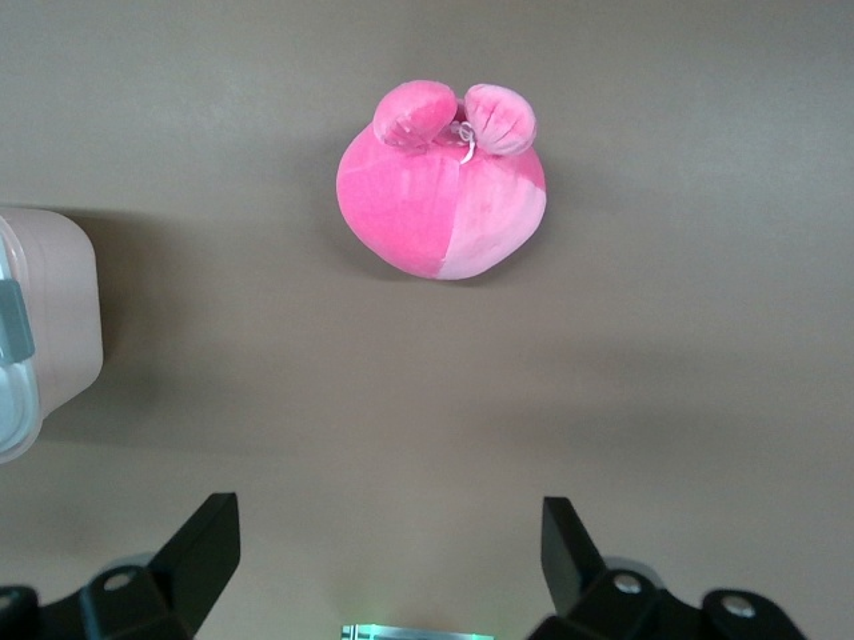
[request] How far must the jaws travel forward to reach the level of the toy at 441,187? A rough figure will do. Reply in plain English.
[reply] About 10in, forward only.
[request] Tell me whether the toy at 441,187 is left or right of the end effector. Reply in plain English.
[reply] For the toy at 441,187, it's right.
[request] Vertically, in the tool's frame, how far is it from the tool tip's line to the toy at 441,187? A rough figure will do. Reply in plain English.
[reply] Nudge it 5in up.
